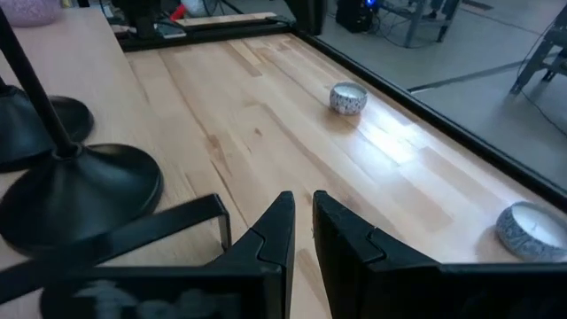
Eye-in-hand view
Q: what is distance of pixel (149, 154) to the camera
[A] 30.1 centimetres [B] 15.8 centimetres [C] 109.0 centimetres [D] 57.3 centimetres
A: B
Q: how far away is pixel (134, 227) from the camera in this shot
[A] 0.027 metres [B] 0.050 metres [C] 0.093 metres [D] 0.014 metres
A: C
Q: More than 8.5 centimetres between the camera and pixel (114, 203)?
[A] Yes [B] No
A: A
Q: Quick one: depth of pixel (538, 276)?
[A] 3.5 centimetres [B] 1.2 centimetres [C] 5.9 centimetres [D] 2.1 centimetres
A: A
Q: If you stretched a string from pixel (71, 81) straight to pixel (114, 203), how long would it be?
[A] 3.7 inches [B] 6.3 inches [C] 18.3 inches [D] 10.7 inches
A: B
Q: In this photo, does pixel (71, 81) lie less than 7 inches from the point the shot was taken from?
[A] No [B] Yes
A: A
